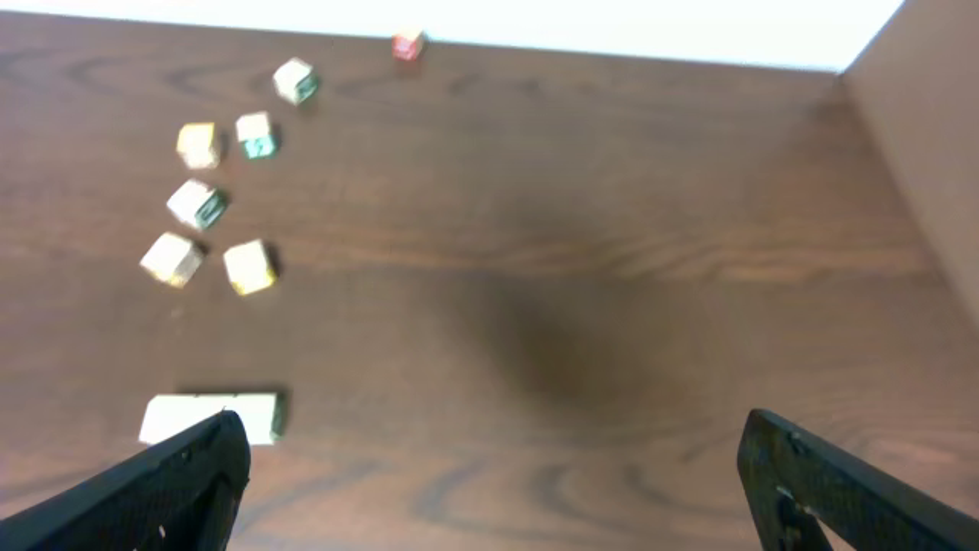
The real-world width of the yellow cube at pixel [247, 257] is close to 3 centimeters.
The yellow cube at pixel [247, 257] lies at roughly 44 centimeters from the camera.
